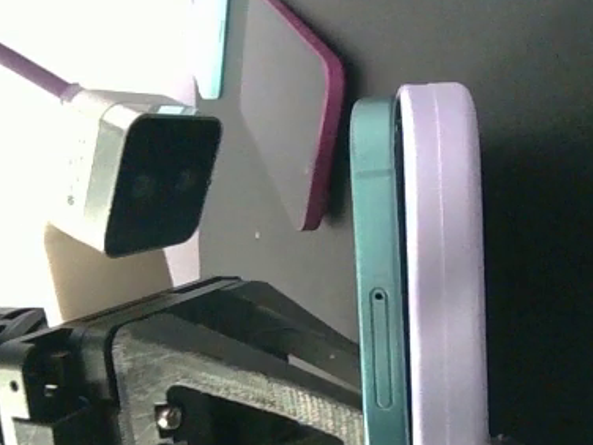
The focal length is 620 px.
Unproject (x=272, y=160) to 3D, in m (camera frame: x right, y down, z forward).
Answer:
(-0.012, -0.030, 0.300)

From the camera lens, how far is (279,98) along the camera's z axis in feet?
0.92

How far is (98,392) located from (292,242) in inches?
6.00

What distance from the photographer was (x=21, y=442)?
0.529ft

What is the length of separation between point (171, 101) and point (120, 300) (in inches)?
2.54

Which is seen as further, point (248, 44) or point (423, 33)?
point (248, 44)

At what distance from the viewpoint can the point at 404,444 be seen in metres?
0.10

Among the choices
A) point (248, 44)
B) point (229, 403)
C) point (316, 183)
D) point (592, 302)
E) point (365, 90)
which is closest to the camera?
point (592, 302)

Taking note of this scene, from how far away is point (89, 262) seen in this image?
19.4cm

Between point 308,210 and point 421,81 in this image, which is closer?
point 421,81

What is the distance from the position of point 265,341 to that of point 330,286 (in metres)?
0.06

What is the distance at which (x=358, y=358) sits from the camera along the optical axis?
180 millimetres

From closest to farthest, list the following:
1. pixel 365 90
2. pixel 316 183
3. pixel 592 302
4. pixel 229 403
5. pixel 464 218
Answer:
pixel 464 218 → pixel 592 302 → pixel 229 403 → pixel 365 90 → pixel 316 183

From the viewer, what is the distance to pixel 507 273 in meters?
0.14

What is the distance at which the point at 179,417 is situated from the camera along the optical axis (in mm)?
164

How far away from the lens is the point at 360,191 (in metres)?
0.10

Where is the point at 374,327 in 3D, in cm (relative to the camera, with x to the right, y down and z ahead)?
(1.3, 1.7, 9.8)

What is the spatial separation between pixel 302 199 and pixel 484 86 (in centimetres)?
11.4

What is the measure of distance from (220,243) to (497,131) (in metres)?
0.39

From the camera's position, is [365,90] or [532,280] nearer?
[532,280]

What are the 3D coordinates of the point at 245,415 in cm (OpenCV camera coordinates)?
(-1.5, 5.9, 18.4)

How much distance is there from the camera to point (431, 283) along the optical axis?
9.1 centimetres

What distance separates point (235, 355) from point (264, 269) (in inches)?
8.21
